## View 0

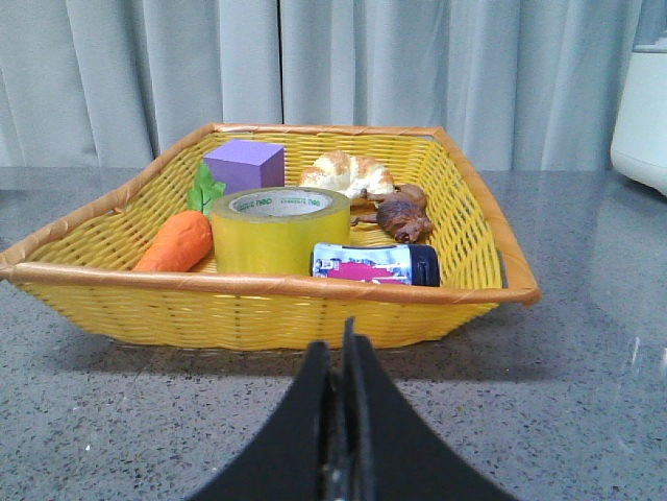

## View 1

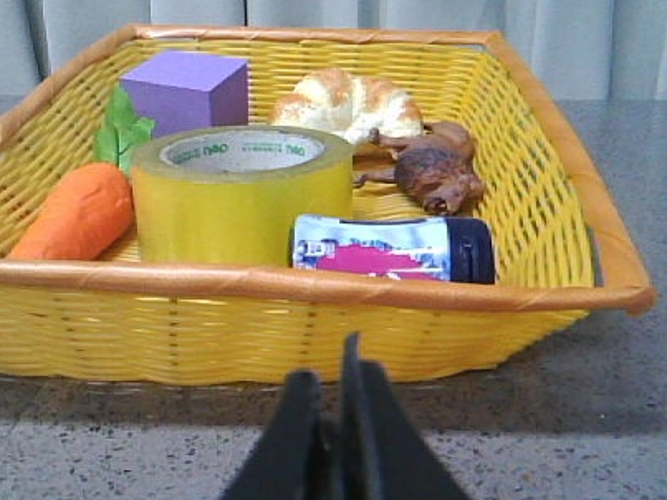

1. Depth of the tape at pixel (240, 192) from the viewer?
Somewhere near 14.1 inches.
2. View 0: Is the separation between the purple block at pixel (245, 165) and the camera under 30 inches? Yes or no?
Yes.
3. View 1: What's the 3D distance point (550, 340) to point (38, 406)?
That's roughly 8.1 inches.
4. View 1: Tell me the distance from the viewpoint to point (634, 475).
10.6 inches, roughly.
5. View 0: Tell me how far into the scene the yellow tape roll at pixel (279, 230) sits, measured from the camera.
Around 14.1 inches.
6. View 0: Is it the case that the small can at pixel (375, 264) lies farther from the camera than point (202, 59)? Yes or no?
No.
